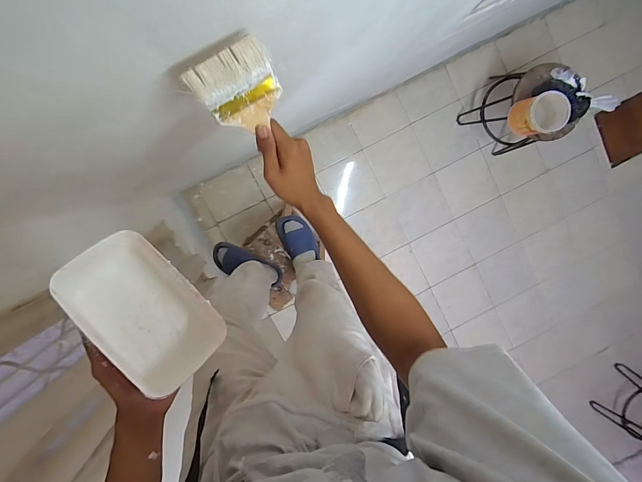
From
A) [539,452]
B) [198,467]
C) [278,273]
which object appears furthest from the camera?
[278,273]

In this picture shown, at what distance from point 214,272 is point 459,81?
5.440ft

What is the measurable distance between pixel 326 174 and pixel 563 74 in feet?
3.828

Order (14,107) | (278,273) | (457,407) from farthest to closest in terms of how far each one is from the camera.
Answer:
(278,273) → (14,107) → (457,407)

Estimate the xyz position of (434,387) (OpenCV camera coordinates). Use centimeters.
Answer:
(10.8, 13.7, 34.4)

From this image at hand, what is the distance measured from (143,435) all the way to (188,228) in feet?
4.609

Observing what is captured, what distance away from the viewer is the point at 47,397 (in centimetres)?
67.1

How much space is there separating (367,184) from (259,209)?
0.636 m

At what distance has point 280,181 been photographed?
47.4 centimetres

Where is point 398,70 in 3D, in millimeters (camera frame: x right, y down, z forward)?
(326, -723, 1422)

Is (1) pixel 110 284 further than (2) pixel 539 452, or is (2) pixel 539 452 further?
(1) pixel 110 284

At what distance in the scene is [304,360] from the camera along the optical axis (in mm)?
635

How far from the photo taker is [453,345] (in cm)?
229.0

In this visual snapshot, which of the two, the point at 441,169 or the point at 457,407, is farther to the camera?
the point at 441,169

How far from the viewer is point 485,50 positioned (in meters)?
1.774

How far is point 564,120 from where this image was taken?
4.520 ft

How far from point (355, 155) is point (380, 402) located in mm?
1624

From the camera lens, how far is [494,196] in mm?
2012

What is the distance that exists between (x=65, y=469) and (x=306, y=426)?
1.312ft

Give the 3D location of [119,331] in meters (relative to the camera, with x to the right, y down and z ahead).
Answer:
(-0.251, 0.111, 0.449)

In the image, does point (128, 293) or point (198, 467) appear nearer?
point (128, 293)

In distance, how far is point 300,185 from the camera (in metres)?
0.486

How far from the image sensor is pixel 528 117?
1379mm
